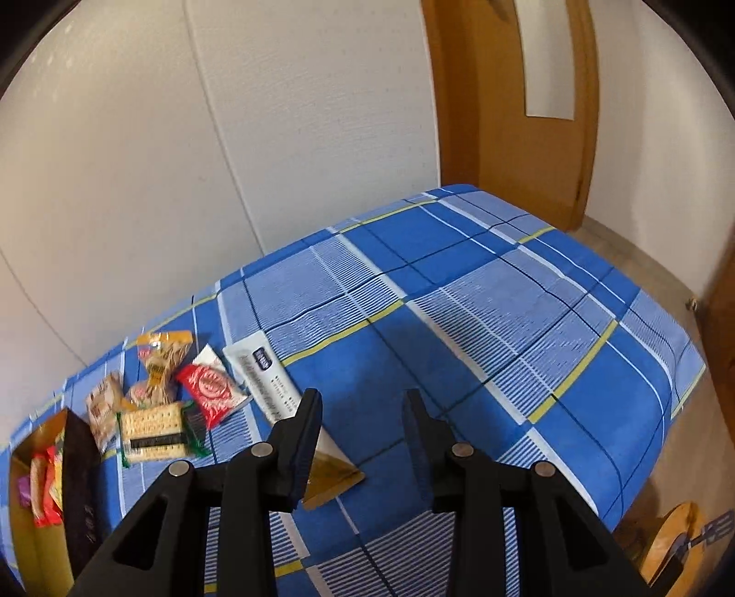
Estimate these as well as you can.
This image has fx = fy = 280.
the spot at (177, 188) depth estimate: 0.278 m
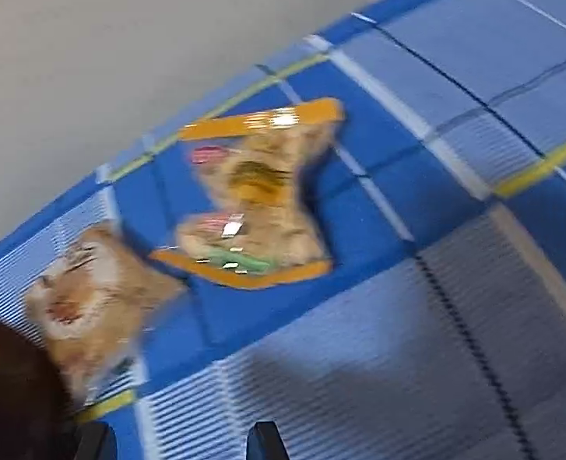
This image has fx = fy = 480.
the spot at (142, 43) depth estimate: 0.311 m
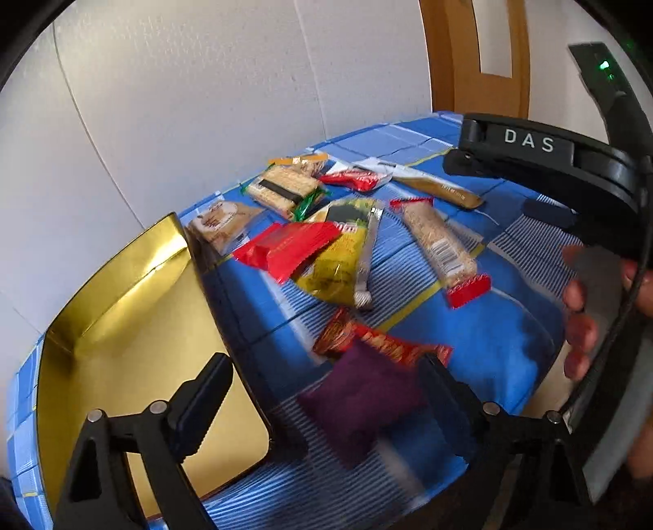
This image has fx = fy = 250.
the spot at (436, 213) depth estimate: 0.204 m
